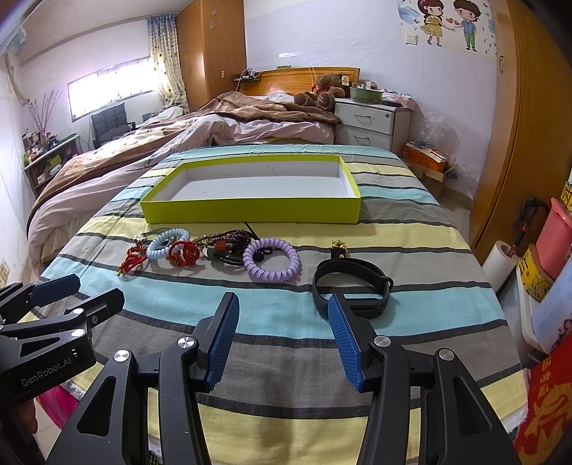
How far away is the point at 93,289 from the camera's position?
175mm

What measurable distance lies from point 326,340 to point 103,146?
215.6 centimetres

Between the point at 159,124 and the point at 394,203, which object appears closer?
the point at 394,203

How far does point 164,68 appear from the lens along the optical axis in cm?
200.7

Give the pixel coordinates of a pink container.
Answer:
[557,234]

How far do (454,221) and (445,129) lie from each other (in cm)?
65.4

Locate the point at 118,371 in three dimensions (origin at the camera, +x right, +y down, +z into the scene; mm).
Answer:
(-58, 47, 51)

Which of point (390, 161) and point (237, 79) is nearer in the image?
point (390, 161)

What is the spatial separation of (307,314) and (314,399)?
67 mm

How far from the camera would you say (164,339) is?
0.466ft

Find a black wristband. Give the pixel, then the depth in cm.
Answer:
[352,285], 18.6 cm

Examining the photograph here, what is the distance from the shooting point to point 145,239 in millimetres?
236

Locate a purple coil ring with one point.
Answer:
(272,260)

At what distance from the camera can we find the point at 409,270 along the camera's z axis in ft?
0.64

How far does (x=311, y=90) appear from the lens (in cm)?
164.2

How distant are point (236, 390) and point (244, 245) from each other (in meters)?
0.13

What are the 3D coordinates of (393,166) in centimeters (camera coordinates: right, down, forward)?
(21.8, -13.5, 41.0)

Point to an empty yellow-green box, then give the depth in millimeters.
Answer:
(252, 212), 254 millimeters

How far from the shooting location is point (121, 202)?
32.3 centimetres

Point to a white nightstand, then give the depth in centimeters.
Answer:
(370,122), 115.5 centimeters

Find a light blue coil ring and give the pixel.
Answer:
(168, 243)

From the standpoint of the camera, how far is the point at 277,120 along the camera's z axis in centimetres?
115.6

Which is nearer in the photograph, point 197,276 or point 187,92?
point 197,276
